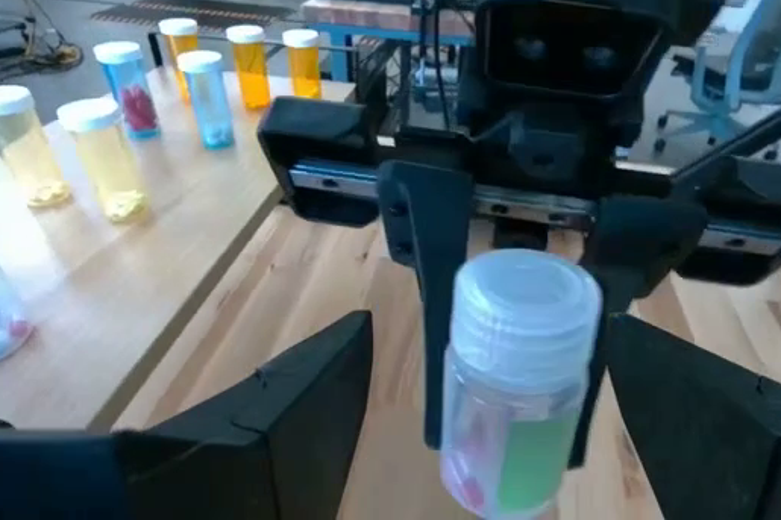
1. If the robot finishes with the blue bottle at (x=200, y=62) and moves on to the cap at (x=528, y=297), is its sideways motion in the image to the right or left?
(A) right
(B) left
(A)
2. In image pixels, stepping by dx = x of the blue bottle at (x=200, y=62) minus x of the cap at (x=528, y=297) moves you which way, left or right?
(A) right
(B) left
(B)
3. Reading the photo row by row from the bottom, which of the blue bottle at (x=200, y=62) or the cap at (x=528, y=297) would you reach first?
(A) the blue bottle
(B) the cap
(B)
